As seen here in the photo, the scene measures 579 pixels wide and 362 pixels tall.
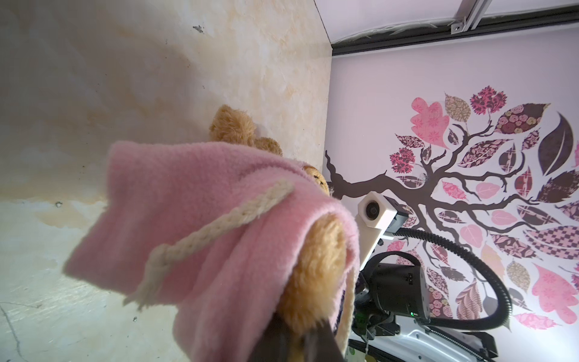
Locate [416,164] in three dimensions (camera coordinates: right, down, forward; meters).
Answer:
(0.424, -0.024, 0.696)

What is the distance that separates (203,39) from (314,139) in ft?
1.439

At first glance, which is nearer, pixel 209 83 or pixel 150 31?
pixel 150 31

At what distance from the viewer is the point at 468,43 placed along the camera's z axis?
25.49 inches

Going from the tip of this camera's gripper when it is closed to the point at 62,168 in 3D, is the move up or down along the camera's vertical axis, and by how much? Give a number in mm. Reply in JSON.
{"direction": "up", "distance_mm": 53}

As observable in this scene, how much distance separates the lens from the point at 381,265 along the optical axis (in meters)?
0.290

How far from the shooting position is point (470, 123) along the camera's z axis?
640 millimetres

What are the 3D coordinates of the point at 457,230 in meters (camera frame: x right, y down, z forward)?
(0.525, 0.173, 0.644)

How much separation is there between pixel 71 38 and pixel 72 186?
99 mm

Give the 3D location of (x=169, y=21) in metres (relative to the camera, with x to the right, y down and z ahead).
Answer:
(-0.125, -0.142, 0.204)

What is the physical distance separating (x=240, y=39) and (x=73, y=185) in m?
0.258

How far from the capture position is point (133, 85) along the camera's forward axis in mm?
179

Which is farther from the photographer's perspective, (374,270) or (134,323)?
(374,270)

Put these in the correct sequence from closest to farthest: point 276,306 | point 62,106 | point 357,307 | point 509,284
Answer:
1. point 276,306
2. point 62,106
3. point 357,307
4. point 509,284

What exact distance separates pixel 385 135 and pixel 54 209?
0.796 meters

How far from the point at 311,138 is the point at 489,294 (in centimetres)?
69.2

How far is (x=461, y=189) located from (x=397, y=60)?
0.467m

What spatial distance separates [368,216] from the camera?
0.235m

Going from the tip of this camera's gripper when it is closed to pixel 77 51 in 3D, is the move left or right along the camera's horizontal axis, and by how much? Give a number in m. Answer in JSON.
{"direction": "left", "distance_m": 0.155}

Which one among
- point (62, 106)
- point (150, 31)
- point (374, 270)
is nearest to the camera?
point (62, 106)

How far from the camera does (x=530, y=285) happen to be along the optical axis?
0.571 metres

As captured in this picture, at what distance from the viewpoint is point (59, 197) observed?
144 mm

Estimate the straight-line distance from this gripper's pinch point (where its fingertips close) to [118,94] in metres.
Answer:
0.199

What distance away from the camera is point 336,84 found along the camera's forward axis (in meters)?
0.815

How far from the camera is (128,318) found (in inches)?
7.50

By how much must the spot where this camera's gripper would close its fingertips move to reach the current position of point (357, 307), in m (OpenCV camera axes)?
(0.100, 0.142, 0.215)

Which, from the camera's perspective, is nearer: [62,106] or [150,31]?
[62,106]
